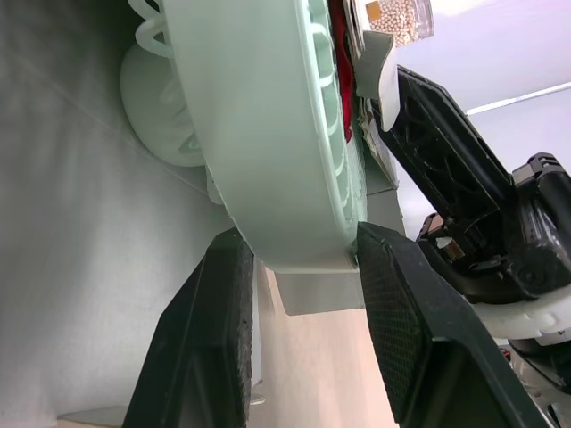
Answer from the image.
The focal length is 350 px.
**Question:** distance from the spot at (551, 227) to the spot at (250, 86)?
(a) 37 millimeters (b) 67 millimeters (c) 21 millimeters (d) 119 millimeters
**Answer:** d

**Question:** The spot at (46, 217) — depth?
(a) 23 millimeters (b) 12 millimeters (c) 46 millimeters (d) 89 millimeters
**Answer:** d

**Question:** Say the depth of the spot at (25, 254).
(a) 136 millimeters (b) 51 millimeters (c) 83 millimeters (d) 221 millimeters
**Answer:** c

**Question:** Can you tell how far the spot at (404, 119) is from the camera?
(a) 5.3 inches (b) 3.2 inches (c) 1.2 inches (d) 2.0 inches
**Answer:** a

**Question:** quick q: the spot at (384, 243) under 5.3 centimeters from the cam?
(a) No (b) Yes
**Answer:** a

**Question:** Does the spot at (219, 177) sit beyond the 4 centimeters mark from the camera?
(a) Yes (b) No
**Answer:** a

